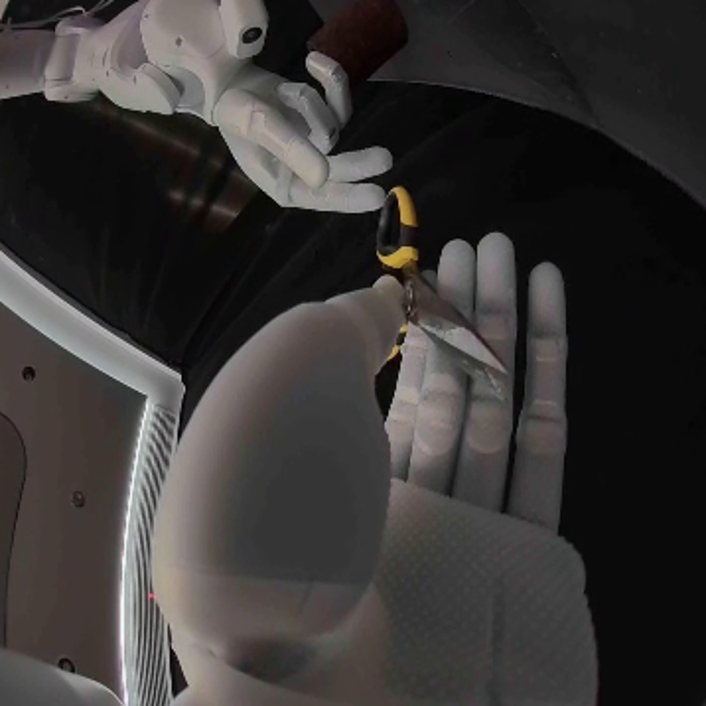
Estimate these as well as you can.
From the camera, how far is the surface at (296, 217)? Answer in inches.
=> roughly 41.7 inches
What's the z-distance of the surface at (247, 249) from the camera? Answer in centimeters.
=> roughly 119.2 centimeters
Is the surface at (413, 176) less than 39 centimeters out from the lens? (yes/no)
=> no
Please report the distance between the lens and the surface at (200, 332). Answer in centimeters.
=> roughly 137.7 centimeters
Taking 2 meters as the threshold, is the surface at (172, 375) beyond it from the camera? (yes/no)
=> no
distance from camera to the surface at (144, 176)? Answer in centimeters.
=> roughly 83.8 centimeters
